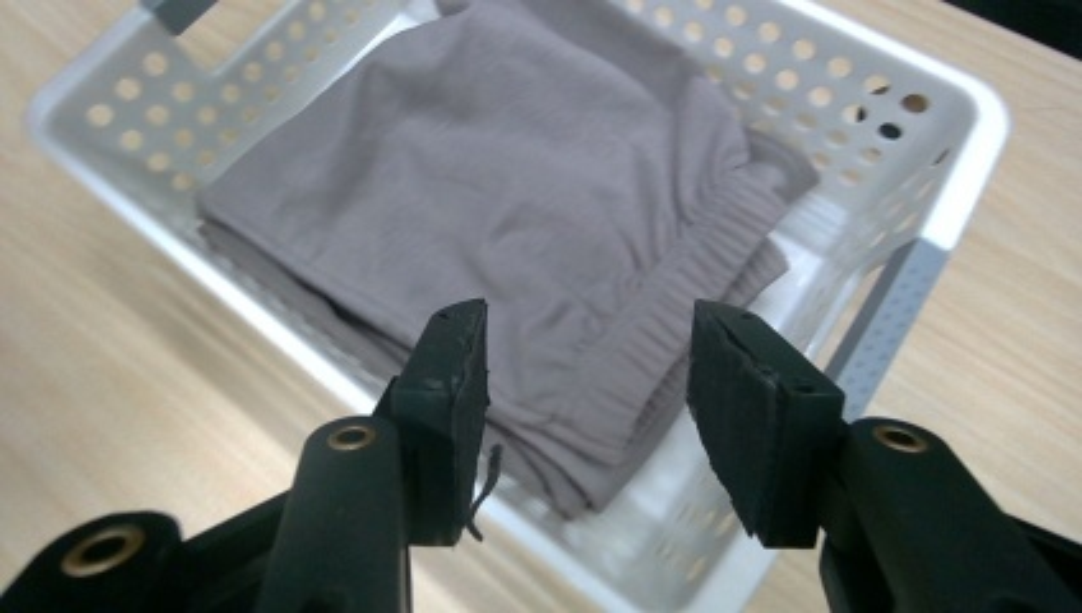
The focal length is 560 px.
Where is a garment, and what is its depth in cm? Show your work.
Position in the image: (509, 190)
Opposite edges: (397, 360), (642, 37)
Size in pixels = √((642 − 397)² + (360 − 37)²) = 405 px
Physical size ≈ 18.2 cm
Distance from the camera = focal length × physical size ÷ size in pixels = 560 × 18.2 ÷ 405 = 25.2 cm
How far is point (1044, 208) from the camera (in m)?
0.262
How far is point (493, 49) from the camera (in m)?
0.250
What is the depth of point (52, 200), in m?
0.290
